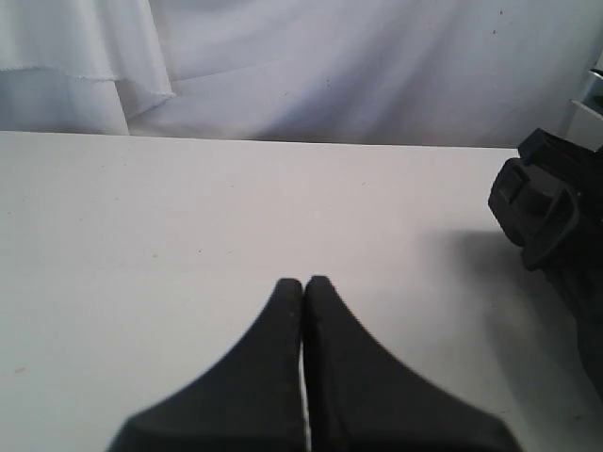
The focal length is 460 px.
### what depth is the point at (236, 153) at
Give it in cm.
approx. 65.7 cm

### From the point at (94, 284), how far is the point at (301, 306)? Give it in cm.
approx. 36.9 cm

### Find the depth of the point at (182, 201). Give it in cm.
approx. 54.1 cm

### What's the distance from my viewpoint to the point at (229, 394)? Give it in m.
approx. 0.065 m

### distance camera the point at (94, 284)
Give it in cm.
approx. 41.6 cm

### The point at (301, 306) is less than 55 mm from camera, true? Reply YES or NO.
NO

